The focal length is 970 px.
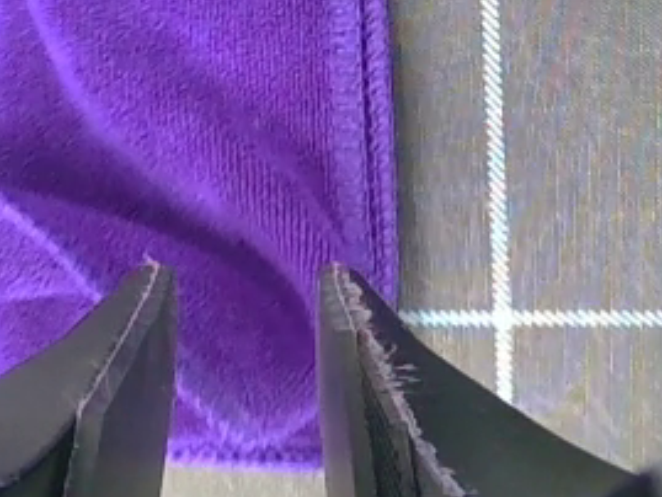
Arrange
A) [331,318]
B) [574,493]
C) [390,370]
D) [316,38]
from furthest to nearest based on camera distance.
[316,38] → [331,318] → [390,370] → [574,493]

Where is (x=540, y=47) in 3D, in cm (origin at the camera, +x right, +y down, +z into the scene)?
(3.9, -3.7, 18.0)

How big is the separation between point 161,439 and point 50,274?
0.082 m

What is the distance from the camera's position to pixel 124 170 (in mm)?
193

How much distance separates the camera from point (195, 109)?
0.187 m

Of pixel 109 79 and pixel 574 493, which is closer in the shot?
pixel 574 493

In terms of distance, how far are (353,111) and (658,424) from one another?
0.279ft

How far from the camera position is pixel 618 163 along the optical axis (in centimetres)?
18.3

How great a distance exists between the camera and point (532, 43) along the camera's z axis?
0.180m

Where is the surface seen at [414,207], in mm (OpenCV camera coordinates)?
(16, -8, 193)

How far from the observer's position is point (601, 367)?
0.194 m

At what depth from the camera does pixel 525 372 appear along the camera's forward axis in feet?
0.647

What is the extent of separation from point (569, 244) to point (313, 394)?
0.058 meters

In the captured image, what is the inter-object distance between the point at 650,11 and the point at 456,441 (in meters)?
0.117

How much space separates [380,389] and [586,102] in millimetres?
102

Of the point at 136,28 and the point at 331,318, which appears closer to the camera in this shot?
the point at 331,318

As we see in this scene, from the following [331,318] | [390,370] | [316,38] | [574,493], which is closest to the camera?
[574,493]

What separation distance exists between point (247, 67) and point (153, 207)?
0.034 meters

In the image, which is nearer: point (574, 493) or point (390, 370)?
point (574, 493)

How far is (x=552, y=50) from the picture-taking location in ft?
0.588

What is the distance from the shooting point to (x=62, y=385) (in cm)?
9.5

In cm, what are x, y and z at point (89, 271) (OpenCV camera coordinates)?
(-4.8, 0.5, 19.0)

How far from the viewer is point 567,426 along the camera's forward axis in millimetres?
198
